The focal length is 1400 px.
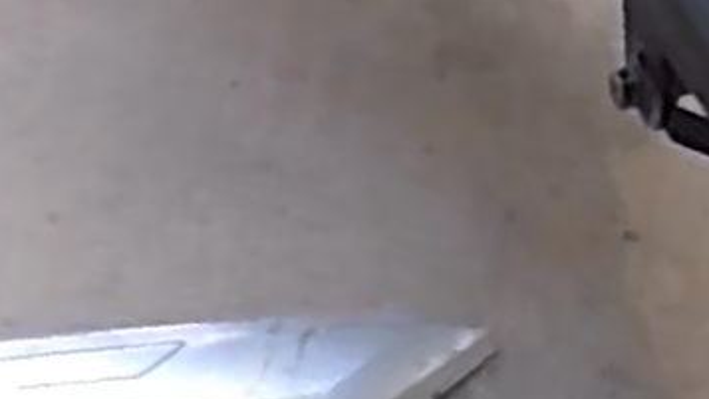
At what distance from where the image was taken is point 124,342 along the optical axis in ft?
2.183

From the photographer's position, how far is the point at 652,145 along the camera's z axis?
2.716ft

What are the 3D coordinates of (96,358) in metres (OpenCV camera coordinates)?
(-0.122, 0.075, 0.656)

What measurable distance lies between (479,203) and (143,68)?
0.792ft

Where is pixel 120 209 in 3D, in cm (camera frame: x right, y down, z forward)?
(-12.8, 0.5, 76.4)

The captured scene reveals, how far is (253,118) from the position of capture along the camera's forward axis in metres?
0.850

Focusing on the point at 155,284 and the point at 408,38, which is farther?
the point at 408,38

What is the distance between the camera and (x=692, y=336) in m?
0.717

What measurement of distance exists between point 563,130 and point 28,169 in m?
0.313

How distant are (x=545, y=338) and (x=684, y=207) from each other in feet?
0.450

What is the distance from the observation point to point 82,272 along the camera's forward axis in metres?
0.747

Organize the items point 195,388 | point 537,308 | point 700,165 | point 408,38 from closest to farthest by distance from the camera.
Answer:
point 195,388, point 537,308, point 700,165, point 408,38

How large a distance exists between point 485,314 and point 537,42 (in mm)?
255

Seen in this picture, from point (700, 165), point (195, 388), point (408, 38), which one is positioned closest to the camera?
point (195, 388)

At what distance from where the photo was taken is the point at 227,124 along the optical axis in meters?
0.842

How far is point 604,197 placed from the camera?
2.595 feet

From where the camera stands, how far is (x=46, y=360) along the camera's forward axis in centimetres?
65.4

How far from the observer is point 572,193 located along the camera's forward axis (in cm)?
78.8

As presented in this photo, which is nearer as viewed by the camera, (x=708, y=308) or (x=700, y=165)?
(x=708, y=308)

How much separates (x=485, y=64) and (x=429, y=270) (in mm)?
192

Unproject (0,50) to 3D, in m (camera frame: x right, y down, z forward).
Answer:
(-0.228, -0.096, 0.902)

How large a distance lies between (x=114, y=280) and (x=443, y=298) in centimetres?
17.6

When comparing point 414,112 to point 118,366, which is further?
point 414,112
